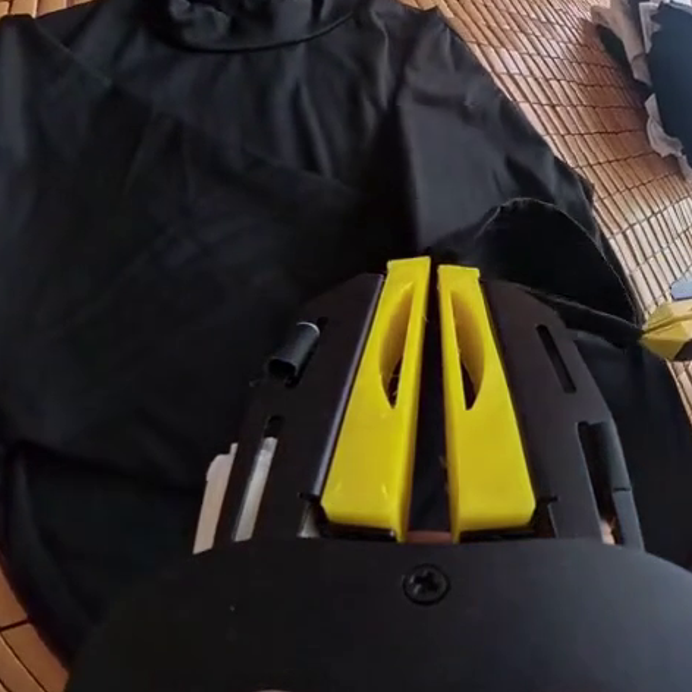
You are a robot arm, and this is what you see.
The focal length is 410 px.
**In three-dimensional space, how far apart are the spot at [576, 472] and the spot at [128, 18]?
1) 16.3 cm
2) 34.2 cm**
2

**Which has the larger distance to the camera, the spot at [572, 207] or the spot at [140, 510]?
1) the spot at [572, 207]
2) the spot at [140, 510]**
1

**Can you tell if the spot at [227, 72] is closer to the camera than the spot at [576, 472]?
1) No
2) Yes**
1

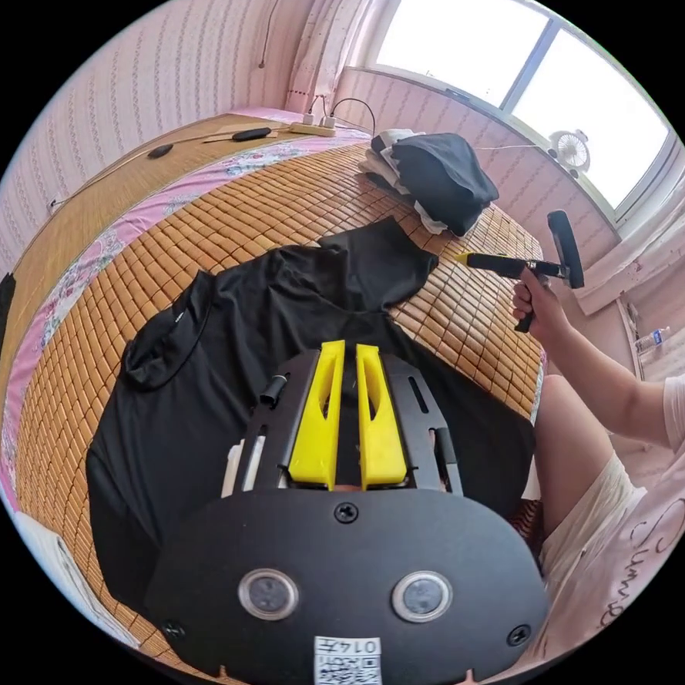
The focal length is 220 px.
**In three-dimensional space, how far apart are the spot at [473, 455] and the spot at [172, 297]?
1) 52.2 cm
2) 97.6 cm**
1

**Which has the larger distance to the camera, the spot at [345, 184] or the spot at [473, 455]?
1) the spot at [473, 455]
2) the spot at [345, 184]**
2

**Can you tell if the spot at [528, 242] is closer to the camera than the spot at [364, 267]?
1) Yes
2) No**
2

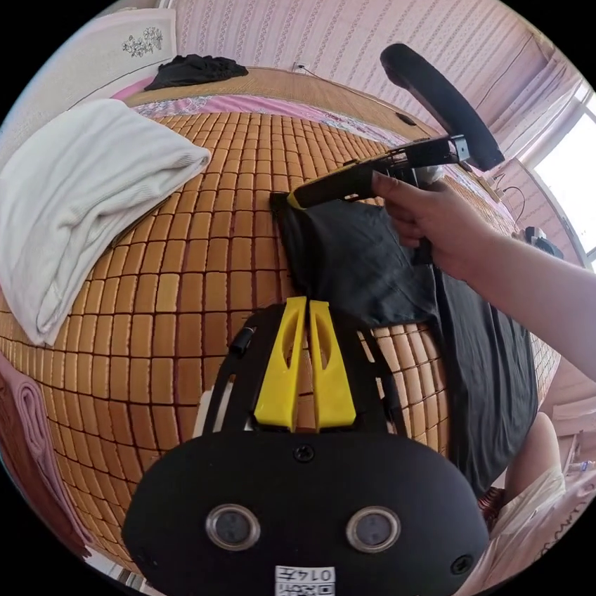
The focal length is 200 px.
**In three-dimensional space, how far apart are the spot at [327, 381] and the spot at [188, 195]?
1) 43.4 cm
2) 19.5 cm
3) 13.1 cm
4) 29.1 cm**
4

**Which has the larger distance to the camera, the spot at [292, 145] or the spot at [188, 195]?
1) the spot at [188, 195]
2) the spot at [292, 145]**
2

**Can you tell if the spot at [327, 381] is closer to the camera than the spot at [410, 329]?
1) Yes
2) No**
1

